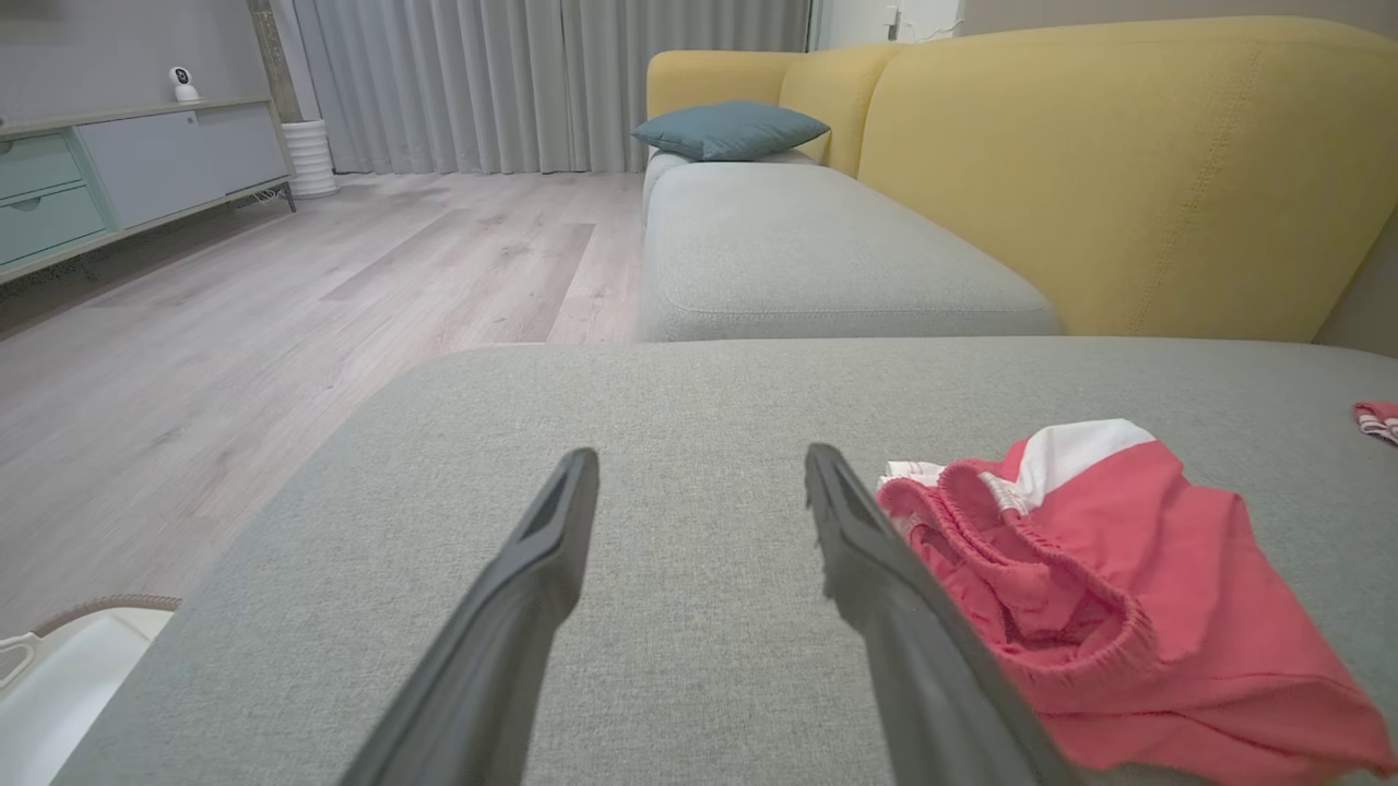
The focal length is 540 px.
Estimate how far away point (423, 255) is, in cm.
192.7
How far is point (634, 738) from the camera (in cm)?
20.3
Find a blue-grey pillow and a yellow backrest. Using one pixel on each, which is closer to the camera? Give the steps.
Blue-grey pillow: pixel (735, 129), depth ≈ 160.7 cm
Yellow backrest: pixel (1158, 156), depth ≈ 59.7 cm
Comparison: 59.7 < 160.7
Closer: yellow backrest
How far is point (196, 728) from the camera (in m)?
0.21
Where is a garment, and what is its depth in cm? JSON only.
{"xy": [1162, 582], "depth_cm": 20.6}
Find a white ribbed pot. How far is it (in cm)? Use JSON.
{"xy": [308, 145], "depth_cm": 264.3}
